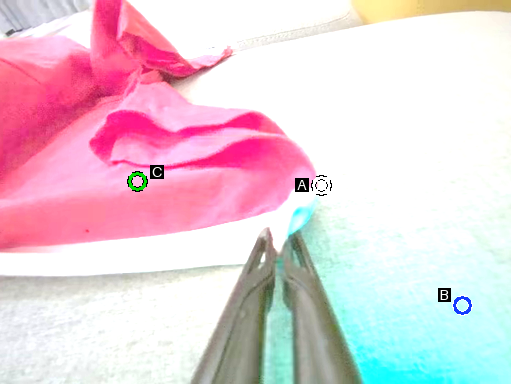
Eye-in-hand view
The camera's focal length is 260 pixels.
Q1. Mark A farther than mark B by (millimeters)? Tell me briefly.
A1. With mark B set to zero depth, mark A sits at 43 millimetres.

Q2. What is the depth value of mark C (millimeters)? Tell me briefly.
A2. Looking through the camera, mark C is about 118 millimetres away.

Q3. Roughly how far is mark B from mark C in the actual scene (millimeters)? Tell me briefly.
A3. The Euclidean distance from mark B to mark C measures 133 millimetres.

